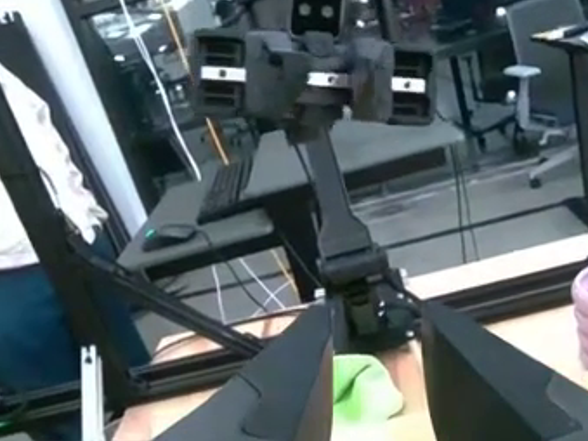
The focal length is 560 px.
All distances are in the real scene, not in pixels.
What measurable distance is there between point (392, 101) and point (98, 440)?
1.936ft

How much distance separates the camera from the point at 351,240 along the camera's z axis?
72.4 centimetres

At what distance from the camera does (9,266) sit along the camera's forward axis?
133.0 cm

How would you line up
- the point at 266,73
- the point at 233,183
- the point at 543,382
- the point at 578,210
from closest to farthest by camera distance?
the point at 543,382
the point at 266,73
the point at 233,183
the point at 578,210

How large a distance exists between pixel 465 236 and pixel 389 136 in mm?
1937

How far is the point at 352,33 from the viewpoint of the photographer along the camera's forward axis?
1.486 ft

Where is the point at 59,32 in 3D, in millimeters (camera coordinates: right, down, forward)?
(-1462, -1180, 3631)

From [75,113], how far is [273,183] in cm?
288.1

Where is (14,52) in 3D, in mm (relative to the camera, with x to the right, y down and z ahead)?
(-1667, -1003, 3481)

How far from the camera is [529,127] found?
342.8cm

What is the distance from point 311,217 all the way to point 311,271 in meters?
0.115

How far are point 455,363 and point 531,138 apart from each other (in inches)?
148.12

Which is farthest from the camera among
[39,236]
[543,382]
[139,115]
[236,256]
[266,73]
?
[139,115]

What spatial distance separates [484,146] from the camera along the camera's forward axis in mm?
3763

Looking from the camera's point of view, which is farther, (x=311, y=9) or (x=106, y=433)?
(x=106, y=433)

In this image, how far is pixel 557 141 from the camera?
3.578m

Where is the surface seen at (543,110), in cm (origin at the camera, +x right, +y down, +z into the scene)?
(153.1, -67.4, 335.5)

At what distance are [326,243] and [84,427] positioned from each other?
399 millimetres

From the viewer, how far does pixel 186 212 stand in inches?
58.57

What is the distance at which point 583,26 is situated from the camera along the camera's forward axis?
260.0 centimetres

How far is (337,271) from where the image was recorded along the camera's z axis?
71.8cm

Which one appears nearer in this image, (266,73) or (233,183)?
(266,73)
